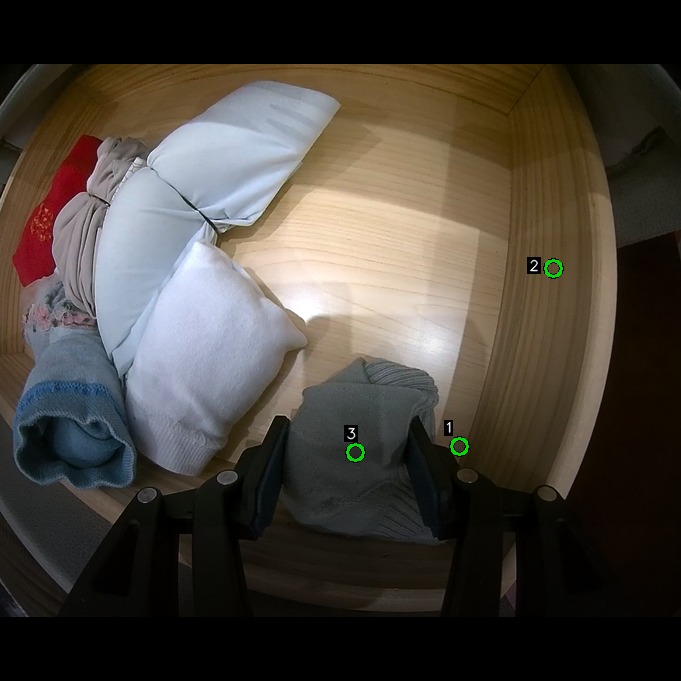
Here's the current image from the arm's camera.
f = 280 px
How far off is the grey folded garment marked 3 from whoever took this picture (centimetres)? 9.7
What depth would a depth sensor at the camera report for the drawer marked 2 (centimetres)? 9.9
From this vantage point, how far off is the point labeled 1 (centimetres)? 14.7
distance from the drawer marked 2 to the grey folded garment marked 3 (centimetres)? 11.7
